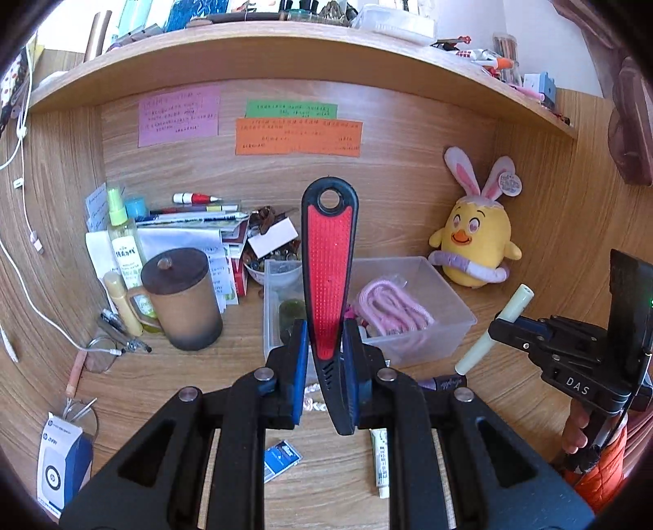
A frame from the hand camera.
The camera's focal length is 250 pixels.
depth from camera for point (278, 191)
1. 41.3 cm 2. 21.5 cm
1.

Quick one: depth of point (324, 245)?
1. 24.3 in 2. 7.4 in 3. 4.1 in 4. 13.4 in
3.

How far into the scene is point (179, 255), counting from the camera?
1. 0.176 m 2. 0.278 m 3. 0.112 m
2.

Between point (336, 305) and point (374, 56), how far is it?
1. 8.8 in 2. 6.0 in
1.

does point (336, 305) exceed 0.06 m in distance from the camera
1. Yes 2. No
1.

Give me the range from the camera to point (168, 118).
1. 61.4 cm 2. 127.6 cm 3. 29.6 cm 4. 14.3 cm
3.

